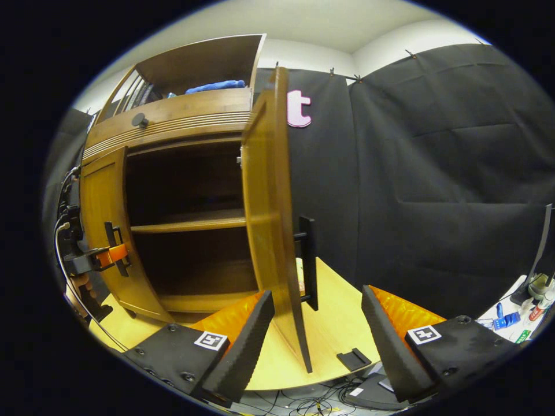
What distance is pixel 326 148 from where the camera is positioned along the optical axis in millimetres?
1012

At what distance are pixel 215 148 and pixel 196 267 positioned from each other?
607mm

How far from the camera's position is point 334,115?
987 mm

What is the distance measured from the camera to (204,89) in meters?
0.39

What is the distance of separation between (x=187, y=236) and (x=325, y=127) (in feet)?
3.34

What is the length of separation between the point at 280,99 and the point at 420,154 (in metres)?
0.84

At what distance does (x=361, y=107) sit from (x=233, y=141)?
986 millimetres

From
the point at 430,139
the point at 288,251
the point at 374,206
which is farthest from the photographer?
the point at 374,206

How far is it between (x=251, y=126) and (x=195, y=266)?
0.78 metres

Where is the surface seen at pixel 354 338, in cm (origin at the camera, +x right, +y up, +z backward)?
(19.6, -42.6, -36.3)

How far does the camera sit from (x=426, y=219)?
625 millimetres

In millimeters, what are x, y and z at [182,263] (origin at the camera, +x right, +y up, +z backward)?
(-482, -298, -789)

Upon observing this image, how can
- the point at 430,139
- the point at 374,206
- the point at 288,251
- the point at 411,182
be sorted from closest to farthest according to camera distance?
the point at 288,251 < the point at 430,139 < the point at 411,182 < the point at 374,206

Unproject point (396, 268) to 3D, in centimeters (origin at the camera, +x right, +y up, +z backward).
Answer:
(63.2, -38.3, -79.3)

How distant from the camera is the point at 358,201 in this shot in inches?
41.64

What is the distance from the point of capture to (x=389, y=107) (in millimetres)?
741

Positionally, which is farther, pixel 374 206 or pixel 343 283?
pixel 374 206

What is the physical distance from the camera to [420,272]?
65.0cm

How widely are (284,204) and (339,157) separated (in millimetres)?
1007

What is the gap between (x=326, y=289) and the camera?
0.69m

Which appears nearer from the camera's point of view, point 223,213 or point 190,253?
point 223,213

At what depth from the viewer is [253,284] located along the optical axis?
1.972 ft
